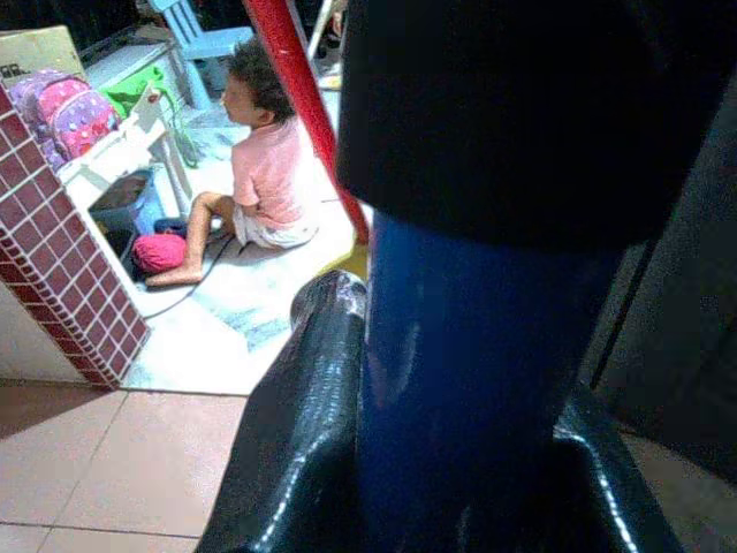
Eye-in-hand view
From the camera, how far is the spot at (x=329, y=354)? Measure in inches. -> 2.6 inches.
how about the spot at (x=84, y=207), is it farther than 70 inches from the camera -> No.
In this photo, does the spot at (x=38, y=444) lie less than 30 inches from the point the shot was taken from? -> No.
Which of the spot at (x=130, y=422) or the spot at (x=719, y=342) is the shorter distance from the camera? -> The spot at (x=719, y=342).
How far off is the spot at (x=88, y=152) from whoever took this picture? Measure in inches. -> 41.4 inches.
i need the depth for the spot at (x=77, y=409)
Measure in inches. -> 40.9 inches.
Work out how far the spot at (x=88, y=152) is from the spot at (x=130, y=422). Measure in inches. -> 23.8 inches.
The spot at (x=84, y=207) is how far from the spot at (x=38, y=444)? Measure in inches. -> 20.0 inches.
